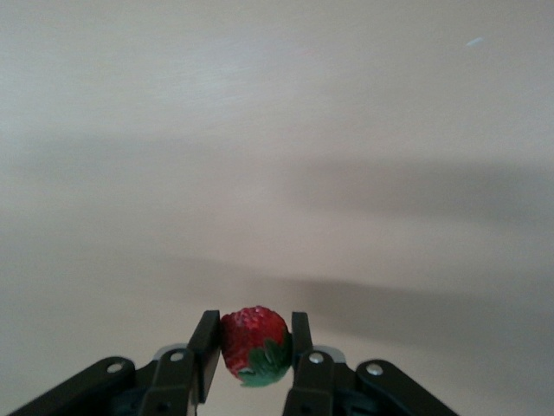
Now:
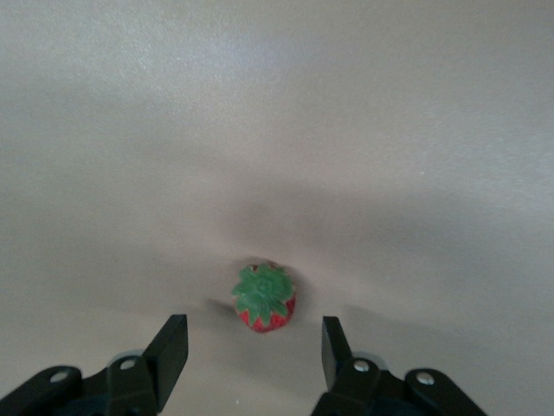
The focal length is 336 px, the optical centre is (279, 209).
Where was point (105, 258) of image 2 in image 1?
[500, 336]
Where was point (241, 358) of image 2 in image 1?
out of view
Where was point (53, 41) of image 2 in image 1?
[448, 165]
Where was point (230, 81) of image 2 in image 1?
out of view
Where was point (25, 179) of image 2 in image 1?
[423, 281]
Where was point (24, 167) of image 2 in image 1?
[422, 271]
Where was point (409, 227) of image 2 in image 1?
out of view
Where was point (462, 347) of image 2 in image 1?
out of view
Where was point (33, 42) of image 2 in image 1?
[430, 169]
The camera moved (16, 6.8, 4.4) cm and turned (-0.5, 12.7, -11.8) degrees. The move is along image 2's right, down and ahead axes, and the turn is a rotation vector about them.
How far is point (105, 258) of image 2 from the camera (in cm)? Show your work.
Same point in image 1: (500, 336)
Lens distortion: small
Without the rotation = (500, 336) rotated by (0.5, -12.7, 11.8) degrees = (380, 351)
Parallax in x = 380 - 105 = 275 px
Pixels from centre = 380 - 279 = 101 px
Depth = (focal length * move right - pixels from centre * move ahead) / parallax = (336 * 16 - 101 * 4.4) / 275 = (5376 - 444.4) / 275 = 4931.6 / 275 = 17.9 cm
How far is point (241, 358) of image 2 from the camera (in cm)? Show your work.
Same point in image 1: out of view, so can't triangulate
Estimated depth ≈ 18.7 cm
